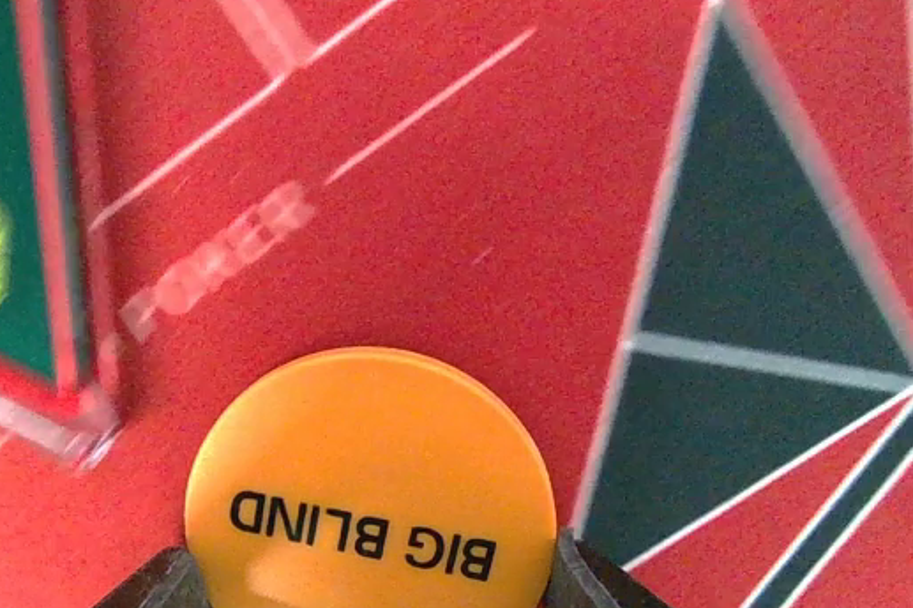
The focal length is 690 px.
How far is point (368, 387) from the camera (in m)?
0.086
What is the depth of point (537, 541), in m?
0.089
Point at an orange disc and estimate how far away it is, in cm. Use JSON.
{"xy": [369, 483], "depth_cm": 8.7}
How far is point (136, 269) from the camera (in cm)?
8.6
